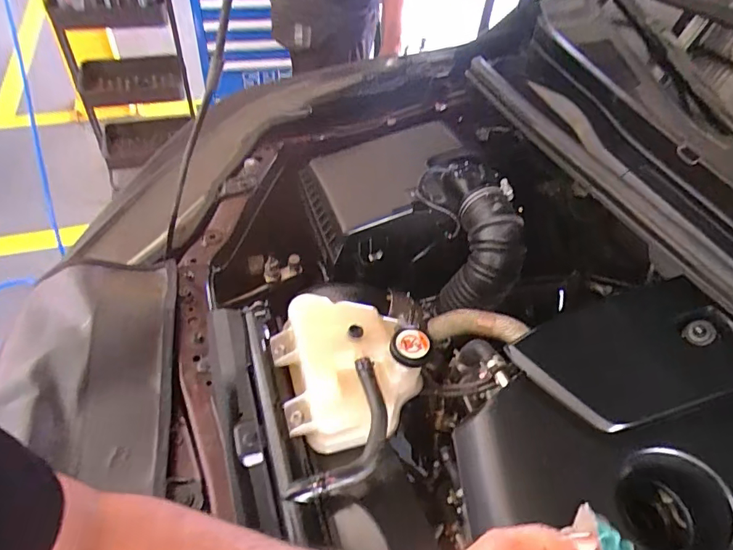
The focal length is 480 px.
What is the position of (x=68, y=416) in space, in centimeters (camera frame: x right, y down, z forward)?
(-32.1, 15.3, 51.5)

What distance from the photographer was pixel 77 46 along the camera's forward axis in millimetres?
2146

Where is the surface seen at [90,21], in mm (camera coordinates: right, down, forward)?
(-1019, -936, 1762)

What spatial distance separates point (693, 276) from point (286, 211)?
617mm

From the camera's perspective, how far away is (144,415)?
536 mm

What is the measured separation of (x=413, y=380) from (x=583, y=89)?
2.128 ft

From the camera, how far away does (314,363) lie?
1.822ft

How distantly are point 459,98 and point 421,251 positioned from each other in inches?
16.53

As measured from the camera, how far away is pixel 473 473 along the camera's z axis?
0.49 metres

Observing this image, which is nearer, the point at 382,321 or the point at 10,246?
the point at 382,321

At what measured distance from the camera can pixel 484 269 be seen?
71.8 cm

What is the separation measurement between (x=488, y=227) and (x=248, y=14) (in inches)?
63.33

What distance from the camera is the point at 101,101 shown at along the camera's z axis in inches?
82.73

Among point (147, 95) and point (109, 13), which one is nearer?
point (109, 13)

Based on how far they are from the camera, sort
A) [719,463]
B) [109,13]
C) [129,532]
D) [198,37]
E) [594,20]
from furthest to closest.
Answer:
1. [198,37]
2. [109,13]
3. [594,20]
4. [719,463]
5. [129,532]

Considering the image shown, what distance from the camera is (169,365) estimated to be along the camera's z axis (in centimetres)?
57.5

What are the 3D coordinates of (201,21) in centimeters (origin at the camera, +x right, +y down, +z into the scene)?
(-66.0, -101.8, 191.7)

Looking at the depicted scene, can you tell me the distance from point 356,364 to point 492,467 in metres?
0.18

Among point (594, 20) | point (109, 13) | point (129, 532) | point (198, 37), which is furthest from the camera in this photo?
point (198, 37)

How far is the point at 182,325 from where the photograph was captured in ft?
1.98

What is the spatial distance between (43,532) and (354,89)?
0.84 m

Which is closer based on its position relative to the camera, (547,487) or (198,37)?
(547,487)

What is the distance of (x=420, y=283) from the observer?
30.71 inches
